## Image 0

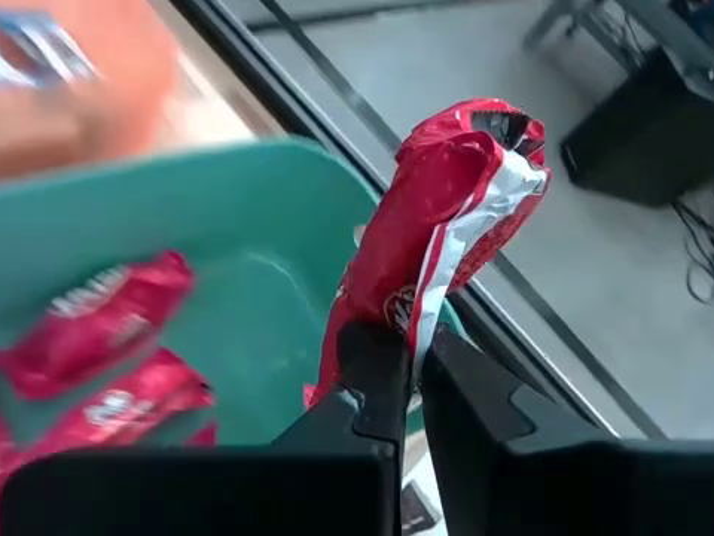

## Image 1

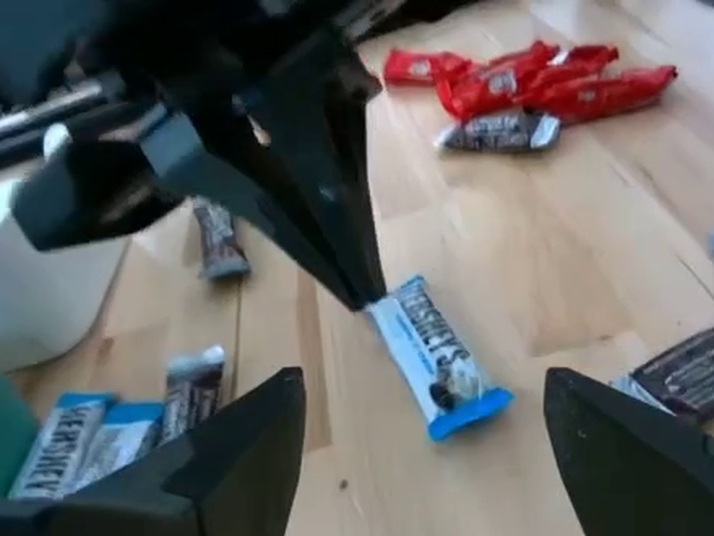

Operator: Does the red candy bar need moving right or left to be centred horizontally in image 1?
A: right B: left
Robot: B
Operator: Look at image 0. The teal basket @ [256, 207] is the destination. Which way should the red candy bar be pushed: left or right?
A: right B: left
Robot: A
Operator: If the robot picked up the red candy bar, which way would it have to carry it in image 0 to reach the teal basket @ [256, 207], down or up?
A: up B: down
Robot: A
